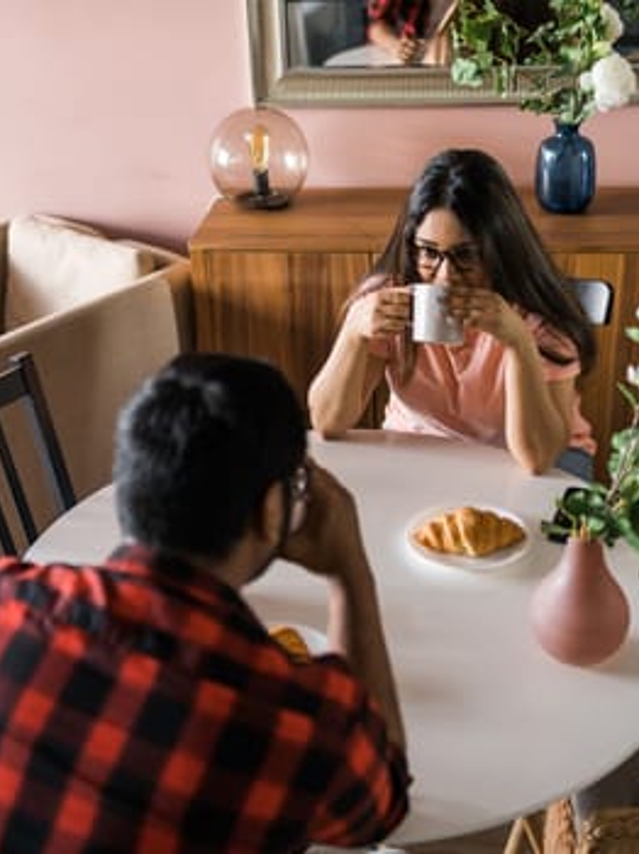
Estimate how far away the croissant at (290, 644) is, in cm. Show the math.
Edge pixels: (276, 627), (308, 657)
Real span ≈ 5.4 cm
Span in pixels = sqrt((308 - 276)^2 + (657 - 627)^2) = 44 px
Focal length ≈ 1200 px
Depth = focal length * real span / span in pixels = 1200 * 5.4 / 44 = 147.3 cm
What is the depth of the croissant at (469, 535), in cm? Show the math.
Edge pixels: (415, 528), (526, 538)
Real span ≈ 15.6 cm
Span in pixels = sqrt((526 - 415)^2 + (538 - 528)^2) = 111 px
Depth = focal length * real span / span in pixels = 1200 * 15.6 / 111 = 168.6 cm
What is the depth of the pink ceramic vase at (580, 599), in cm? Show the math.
Edge pixels: (581, 533), (581, 667)
Real span ≈ 16.0 cm
Span in pixels = 667 - 533 = 134 px
Depth = focal length * real span / span in pixels = 1200 * 16.0 / 134 = 143.3 cm
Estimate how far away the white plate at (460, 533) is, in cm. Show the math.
Edge pixels: (406, 537), (529, 537)
Real span ≈ 17.0 cm
Span in pixels = 529 - 406 = 123 px
Depth = focal length * real span / span in pixels = 1200 * 17.0 / 123 = 165.9 cm
